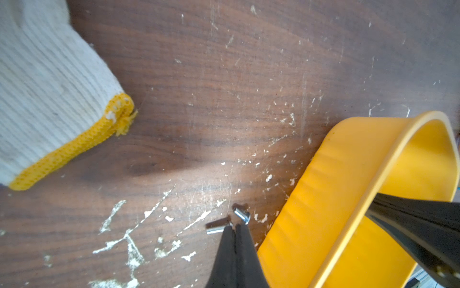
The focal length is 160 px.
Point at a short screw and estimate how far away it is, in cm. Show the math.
Location: (243, 214)
Endpoints: (236, 207), (249, 220)
Size in the image = √((249 - 236)² + (220 - 207)²) = 18 px
Actual size ≈ 1.7 cm
Depth = focal length · actual size / size in the image = 160 · 1.7 / 18 = 15.1 cm
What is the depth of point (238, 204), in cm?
14.9
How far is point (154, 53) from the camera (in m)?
0.099
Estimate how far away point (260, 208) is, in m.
0.160
